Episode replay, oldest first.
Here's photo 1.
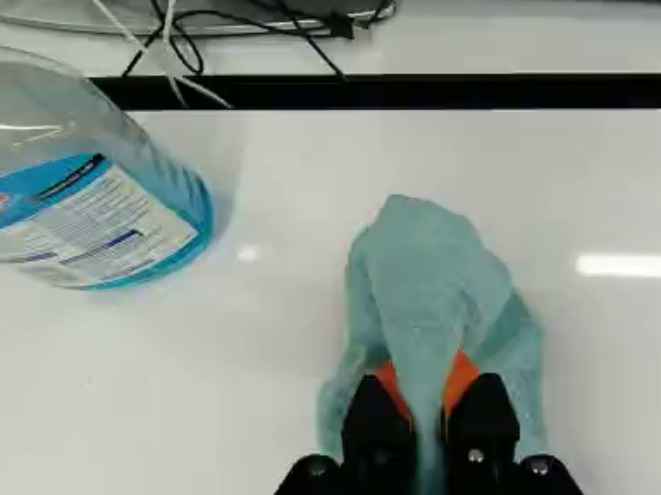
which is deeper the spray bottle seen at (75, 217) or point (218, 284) Point (218, 284)
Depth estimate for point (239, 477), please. 248 millimetres
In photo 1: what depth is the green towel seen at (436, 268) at 141 millimetres
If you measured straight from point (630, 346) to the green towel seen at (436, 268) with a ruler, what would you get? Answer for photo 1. 171 millimetres
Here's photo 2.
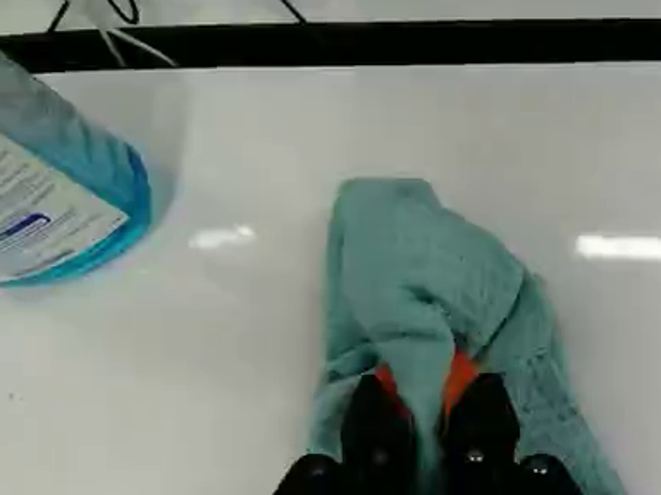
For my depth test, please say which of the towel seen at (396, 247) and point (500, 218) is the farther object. Point (500, 218)
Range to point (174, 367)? 236 millimetres
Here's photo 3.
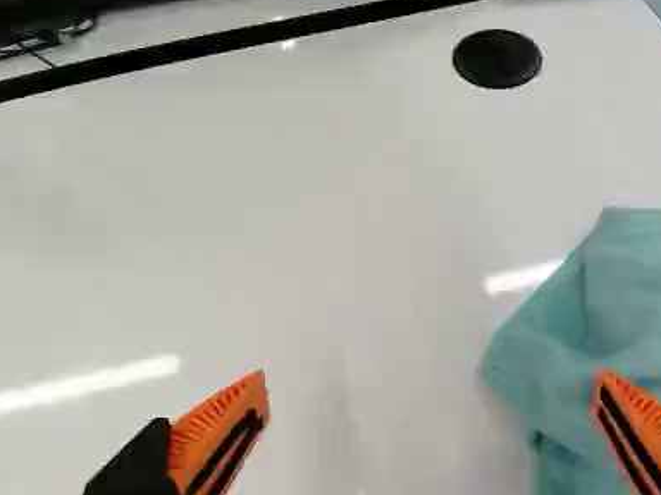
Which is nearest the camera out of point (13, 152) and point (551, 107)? Point (551, 107)
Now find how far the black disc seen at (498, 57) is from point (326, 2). 208 millimetres
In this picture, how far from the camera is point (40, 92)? 526 millimetres
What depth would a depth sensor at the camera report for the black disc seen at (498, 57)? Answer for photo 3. 408 millimetres
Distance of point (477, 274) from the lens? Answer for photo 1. 145 millimetres
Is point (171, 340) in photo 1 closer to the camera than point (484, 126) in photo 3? Yes
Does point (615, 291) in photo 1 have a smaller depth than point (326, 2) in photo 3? Yes
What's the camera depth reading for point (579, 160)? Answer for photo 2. 216 millimetres
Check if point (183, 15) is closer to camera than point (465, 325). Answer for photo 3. No
